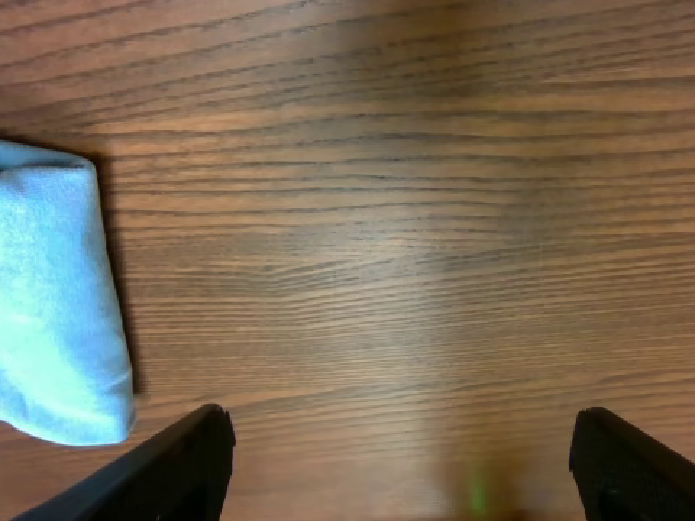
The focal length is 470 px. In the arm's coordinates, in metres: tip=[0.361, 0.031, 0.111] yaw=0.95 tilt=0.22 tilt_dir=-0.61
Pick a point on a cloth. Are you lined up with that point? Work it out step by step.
Cloth: at (36, 368)
Spot straight below the gripper: (402, 169)
Gap right in the picture ~ -0.168 m
Gap up in the picture ~ -0.086 m
Picture right, in the arm's axes = (cos(yaw), sin(yaw)) = (cos(0.95), sin(0.95)) = (0.582, 0.813)
Picture up, in the arm's axes = (-sin(yaw), cos(yaw)) = (-0.813, 0.582)
Move = gap right * picture right + gap up * picture up = -0.168 * (0.582, 0.813) + (-0.086) * (-0.813, 0.582) = (-0.028, -0.187) m
Target = tip + move = (0.361, 0.031) + (-0.028, -0.187) = (0.333, -0.156) m
Length of the move = sqrt((-0.028)**2 + (-0.187)**2) = 0.189 m
Lined up (within 0.02 m)? 0.189 >= 0.02, so no
